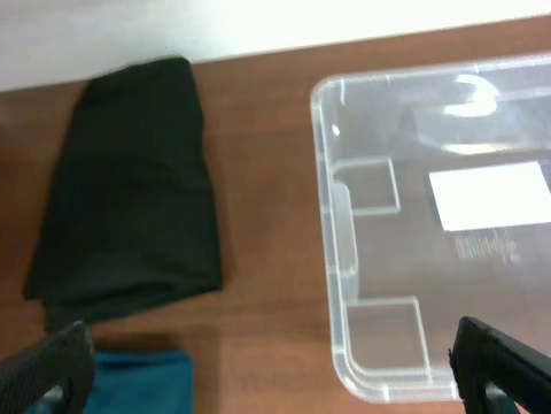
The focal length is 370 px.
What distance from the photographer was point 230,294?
419 mm

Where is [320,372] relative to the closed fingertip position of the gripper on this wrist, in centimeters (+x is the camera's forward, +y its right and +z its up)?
(27.8, 4.6, -13.2)

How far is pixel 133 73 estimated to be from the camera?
1.677ft

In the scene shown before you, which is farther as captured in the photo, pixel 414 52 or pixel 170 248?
pixel 414 52

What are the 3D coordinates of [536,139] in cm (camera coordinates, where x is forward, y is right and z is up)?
(43.4, 30.8, 7.9)

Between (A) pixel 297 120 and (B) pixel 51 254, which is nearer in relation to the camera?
(B) pixel 51 254

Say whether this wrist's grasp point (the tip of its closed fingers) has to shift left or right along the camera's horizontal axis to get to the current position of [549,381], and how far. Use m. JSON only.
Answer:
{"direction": "right", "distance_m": 0.048}

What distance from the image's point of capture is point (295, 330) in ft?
1.289

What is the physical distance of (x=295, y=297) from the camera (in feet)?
1.341

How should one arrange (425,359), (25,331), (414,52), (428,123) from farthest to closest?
1. (414,52)
2. (25,331)
3. (428,123)
4. (425,359)

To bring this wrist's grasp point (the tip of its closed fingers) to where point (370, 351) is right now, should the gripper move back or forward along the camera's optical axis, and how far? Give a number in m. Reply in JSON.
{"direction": "forward", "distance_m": 0.279}

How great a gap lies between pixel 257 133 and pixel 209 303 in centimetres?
23.4

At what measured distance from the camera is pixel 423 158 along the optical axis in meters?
0.456

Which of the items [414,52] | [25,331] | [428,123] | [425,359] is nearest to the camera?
[425,359]

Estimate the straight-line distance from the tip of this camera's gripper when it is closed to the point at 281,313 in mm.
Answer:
318

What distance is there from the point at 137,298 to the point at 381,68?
0.444 metres

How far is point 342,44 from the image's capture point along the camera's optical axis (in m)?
0.564

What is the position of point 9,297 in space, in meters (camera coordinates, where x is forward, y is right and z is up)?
(0.455, -0.327, -0.111)

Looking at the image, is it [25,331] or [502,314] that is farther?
[25,331]

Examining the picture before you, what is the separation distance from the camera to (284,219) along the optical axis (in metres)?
0.451

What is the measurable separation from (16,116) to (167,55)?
26.3 cm

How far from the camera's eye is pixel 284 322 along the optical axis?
0.399m

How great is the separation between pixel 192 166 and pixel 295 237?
15.6 cm

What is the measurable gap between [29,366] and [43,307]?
44.7 cm

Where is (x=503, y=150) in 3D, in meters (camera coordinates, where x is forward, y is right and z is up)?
(0.445, 0.274, 0.068)

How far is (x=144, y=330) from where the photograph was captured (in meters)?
0.414

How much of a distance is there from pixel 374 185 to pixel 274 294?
17.6cm
